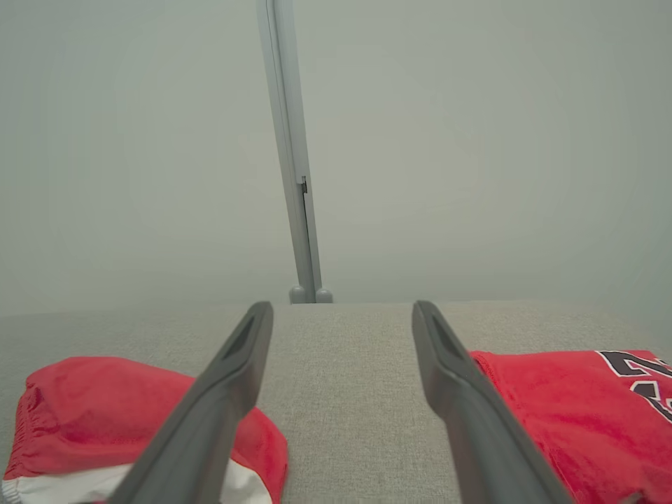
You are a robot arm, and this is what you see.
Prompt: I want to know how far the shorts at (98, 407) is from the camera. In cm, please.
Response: Depth: 26.5 cm.

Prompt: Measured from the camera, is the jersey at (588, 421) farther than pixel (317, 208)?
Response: no

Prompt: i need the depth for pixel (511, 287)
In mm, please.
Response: It's 766 mm away.

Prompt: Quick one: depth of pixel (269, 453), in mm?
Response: I'd estimate 254 mm.

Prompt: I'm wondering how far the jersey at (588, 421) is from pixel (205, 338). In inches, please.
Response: Estimated: 16.2 in.

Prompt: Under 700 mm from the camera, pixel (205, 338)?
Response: yes

